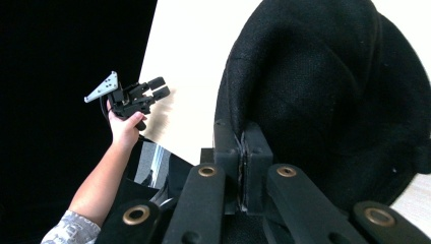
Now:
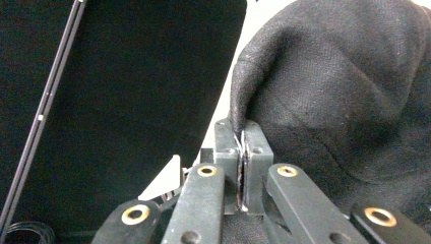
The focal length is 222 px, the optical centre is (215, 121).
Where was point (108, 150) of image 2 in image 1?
[50, 117]
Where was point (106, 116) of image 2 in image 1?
[41, 80]
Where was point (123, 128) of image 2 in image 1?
[63, 93]
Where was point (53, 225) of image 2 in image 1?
[0, 199]
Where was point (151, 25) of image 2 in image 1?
out of view
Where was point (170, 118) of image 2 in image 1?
hidden
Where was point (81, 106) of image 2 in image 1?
[9, 70]
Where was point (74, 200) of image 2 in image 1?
[21, 171]
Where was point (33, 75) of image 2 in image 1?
out of view
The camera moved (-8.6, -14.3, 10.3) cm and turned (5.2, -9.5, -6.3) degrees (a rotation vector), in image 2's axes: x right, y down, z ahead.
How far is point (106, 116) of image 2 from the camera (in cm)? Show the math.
Same point in image 1: (41, 80)
Lens distortion: small
Corrected for the turn = (41, 80) rotated by (-5.2, 9.5, 6.3) degrees = (100, 89)
Parallax in y = 89 - 116 = -27 px
Pixels from centre = 89 - 121 = -32 px
Depth = (focal length · move down - pixels from centre · move ahead) / parallax = (222 · (-14.3) - (-32) · 10.3) / (-27) = (-3174.6 - (-329.6)) / (-27) = -2845 / (-27) = 105.4 cm
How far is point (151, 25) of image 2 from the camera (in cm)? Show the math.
Same point in image 1: out of view, so can't triangulate
Depth ≈ 102.6 cm
